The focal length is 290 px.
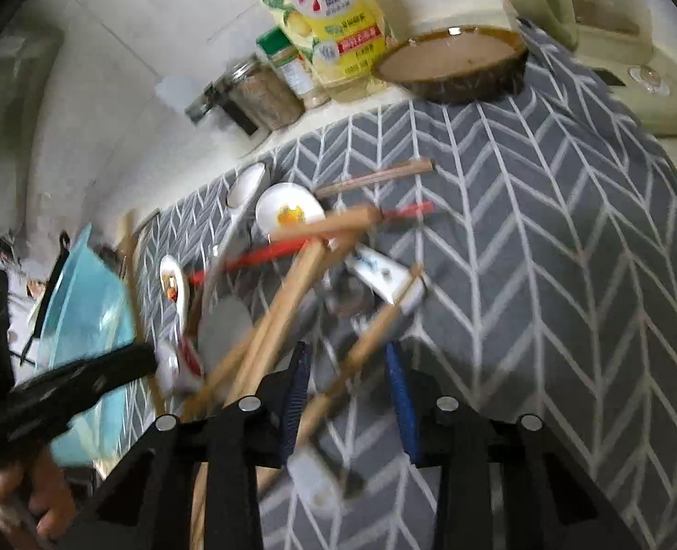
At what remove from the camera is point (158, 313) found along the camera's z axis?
0.844 ft

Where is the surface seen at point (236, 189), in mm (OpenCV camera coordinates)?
(-100, -83, 254)

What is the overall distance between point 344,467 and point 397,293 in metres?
0.087

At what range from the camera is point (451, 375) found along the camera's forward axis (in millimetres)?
108

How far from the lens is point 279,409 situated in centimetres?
7.7

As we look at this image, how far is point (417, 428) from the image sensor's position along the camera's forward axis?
7.0 cm

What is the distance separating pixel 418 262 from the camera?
0.460 feet

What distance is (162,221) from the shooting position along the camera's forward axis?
1.172ft

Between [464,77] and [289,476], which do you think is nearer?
[289,476]

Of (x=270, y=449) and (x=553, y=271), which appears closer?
(x=270, y=449)

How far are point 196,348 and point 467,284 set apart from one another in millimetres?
190

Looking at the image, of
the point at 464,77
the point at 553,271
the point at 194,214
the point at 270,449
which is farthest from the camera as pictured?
the point at 194,214

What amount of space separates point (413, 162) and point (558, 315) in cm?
12.6

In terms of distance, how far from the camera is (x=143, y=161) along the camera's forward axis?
1.411 feet

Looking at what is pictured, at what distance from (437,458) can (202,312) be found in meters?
0.203

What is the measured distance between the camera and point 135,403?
22.0cm

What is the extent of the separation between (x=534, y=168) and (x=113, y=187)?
752mm

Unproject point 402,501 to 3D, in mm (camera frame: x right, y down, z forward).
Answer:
(26, 97, 90)

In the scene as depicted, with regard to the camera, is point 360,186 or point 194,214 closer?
point 360,186

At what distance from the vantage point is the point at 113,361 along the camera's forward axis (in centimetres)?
10.8

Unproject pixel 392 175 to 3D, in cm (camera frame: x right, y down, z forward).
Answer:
(3.5, -6.5, 17.4)

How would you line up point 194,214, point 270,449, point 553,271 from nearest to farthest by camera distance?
point 270,449, point 553,271, point 194,214

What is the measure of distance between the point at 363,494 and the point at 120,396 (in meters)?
0.311
